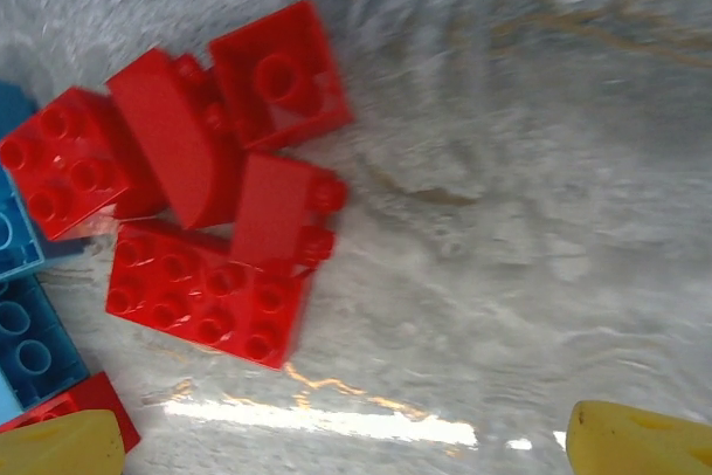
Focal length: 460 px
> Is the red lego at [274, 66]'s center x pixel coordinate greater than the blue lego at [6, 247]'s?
yes
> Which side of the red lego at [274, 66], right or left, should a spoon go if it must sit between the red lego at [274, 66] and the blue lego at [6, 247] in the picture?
left
